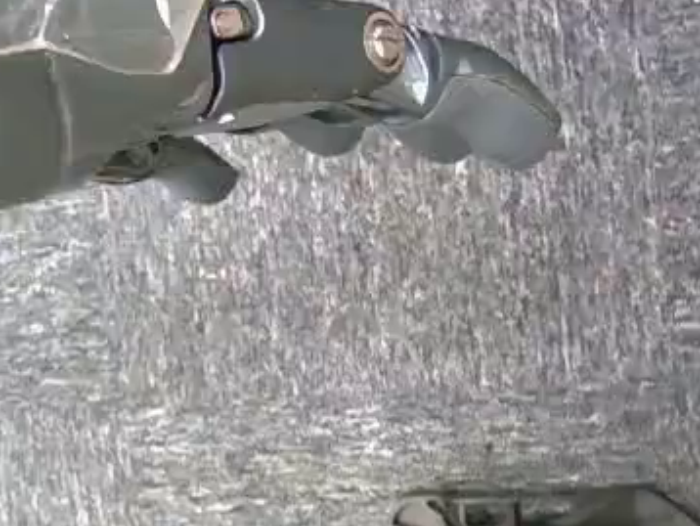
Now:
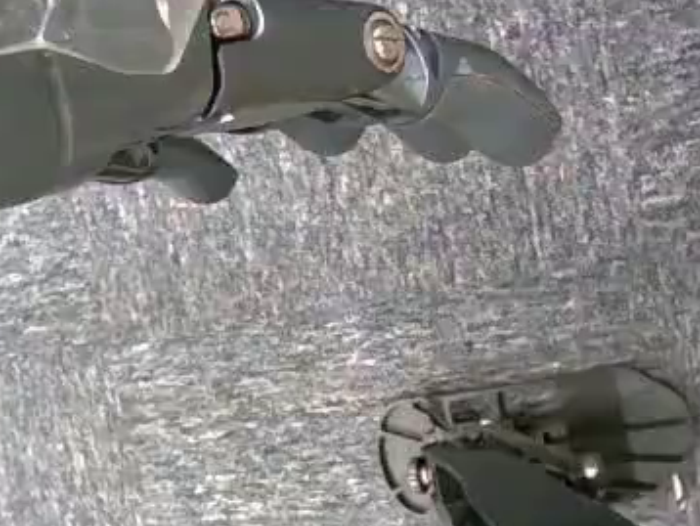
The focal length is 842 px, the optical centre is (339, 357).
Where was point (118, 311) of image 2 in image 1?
[136, 374]
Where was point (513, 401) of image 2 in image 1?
[529, 510]
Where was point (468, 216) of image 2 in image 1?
[498, 319]
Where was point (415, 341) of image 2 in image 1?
[434, 437]
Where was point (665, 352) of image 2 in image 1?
[687, 478]
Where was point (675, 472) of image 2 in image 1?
out of view
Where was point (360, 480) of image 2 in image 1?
out of view
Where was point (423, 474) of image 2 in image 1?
out of view
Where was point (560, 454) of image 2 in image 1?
out of view
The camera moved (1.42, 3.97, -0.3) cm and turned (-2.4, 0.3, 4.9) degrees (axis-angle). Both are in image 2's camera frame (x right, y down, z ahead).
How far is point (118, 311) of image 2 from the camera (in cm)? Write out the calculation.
Match in image 1: (136, 374)
Lens distortion: small
Without the rotation = (136, 374) rotated by (2.4, -0.3, -4.9) degrees = (132, 356)
Disparity in y = 356 − 311 = 45 px
Pixels from centre = 356 − 357 = -1 px
Depth = (focal length × move down − pixels from centre × move ahead) / disparity = (842 × 3.97 − (-1) × (-0.3)) / 45 = (3342.74 − 0.3) / 45 = 3342.44 / 45 = 74.3 cm
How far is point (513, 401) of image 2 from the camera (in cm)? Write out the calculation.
Match in image 1: (529, 510)
Lens distortion: small
Without the rotation = (529, 510) rotated by (2.4, -0.3, -4.9) degrees = (534, 457)
Disparity in y = 457 − 401 = 56 px
Pixels from centre = 457 − 357 = 100 px
Depth = (focal length × move down − pixels from centre × move ahead) / disparity = (842 × 3.97 − 100 × (-0.3)) / 56 = (3342.74 − (-30)) / 56 = 3372.74 / 56 = 60.2 cm
